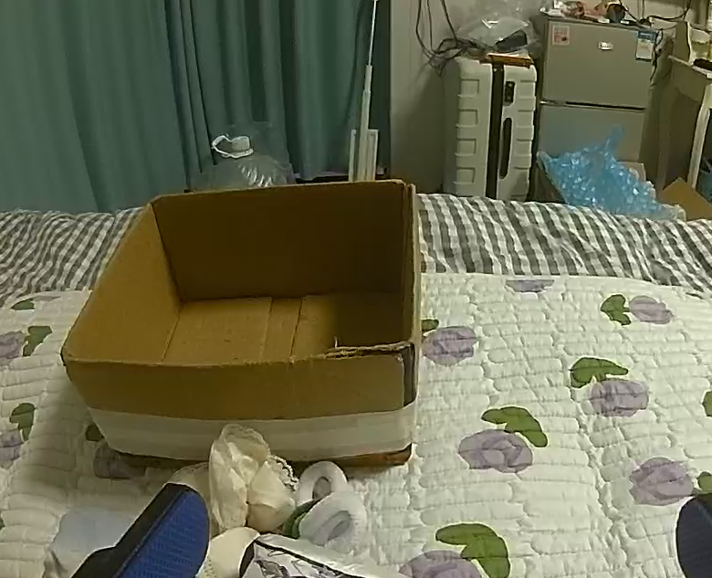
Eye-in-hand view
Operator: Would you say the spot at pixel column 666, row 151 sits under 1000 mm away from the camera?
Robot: No
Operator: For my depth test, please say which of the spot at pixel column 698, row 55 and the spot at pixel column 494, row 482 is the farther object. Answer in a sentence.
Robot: That would be the spot at pixel column 698, row 55.
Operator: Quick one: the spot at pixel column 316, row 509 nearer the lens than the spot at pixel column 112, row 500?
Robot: Yes
